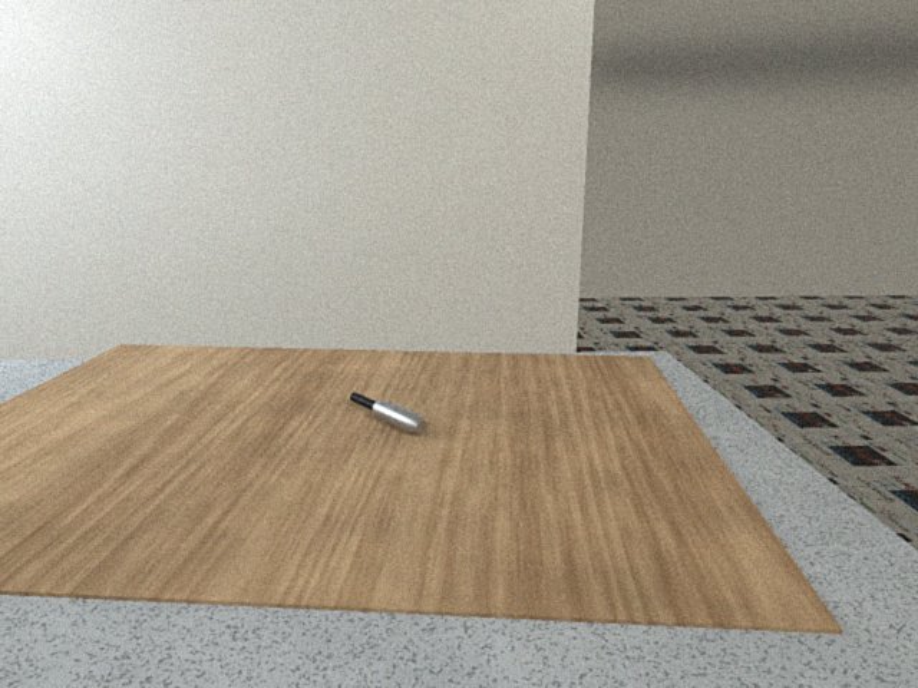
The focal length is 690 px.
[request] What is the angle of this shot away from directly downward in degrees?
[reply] 74 degrees.
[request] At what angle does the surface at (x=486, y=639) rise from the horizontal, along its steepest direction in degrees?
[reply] 0 degrees.
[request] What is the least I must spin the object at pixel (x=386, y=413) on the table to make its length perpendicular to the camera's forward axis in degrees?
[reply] 48 degrees.
